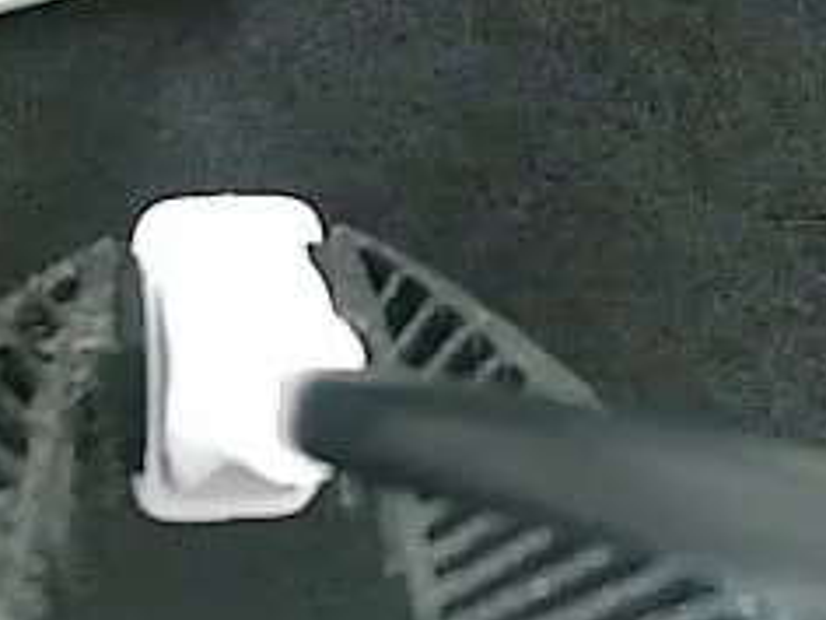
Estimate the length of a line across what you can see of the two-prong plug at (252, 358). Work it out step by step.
Actual span ≈ 2.8 cm
Edge pixels: (252, 194), (252, 520)
Span in the image = 520 - 194 = 326 px
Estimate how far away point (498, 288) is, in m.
0.199
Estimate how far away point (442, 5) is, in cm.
21.2
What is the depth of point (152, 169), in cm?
19.9
